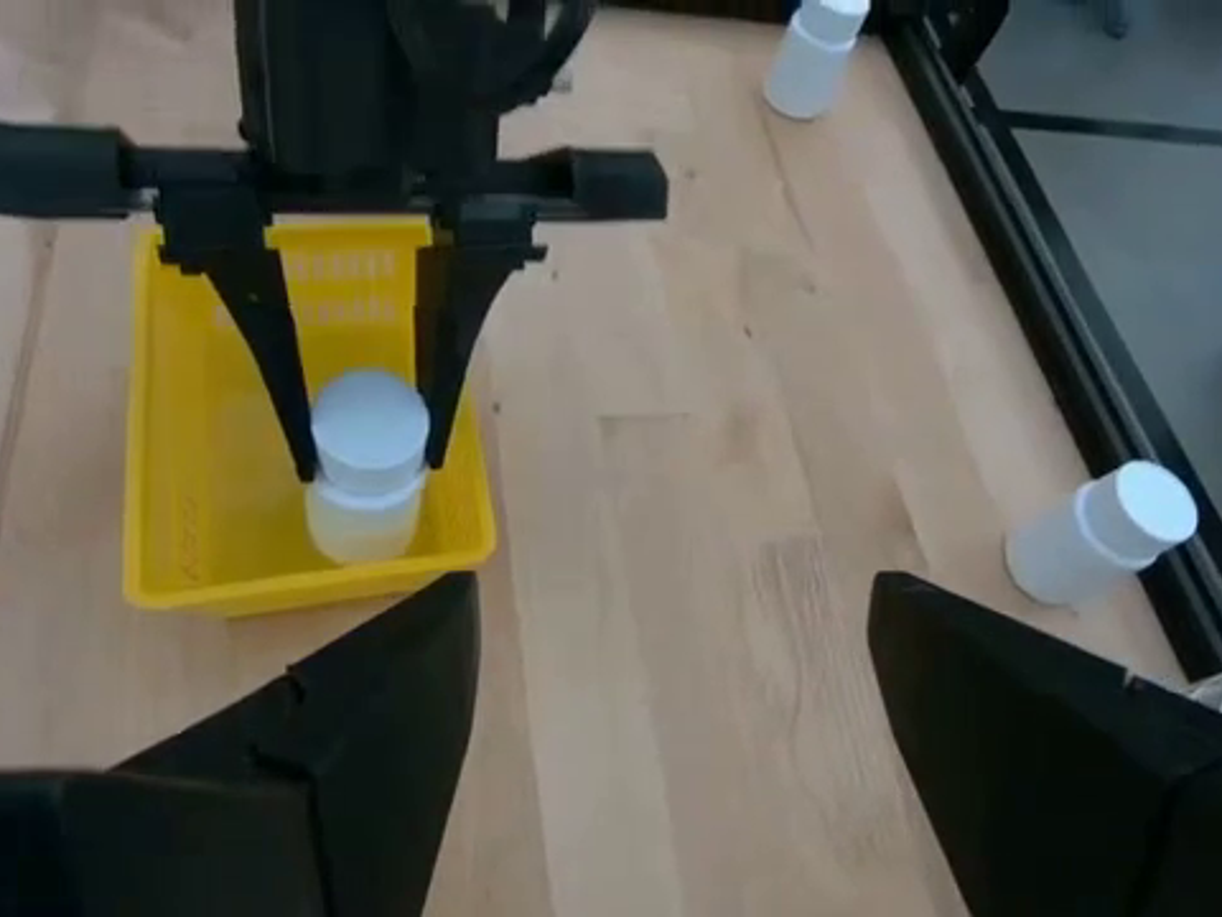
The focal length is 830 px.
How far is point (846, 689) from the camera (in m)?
0.34
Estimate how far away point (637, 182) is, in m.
0.24
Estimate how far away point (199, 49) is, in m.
0.43
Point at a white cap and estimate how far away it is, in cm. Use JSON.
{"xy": [370, 416], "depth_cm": 24.9}
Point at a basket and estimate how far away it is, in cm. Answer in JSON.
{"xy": [222, 559], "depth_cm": 31.1}
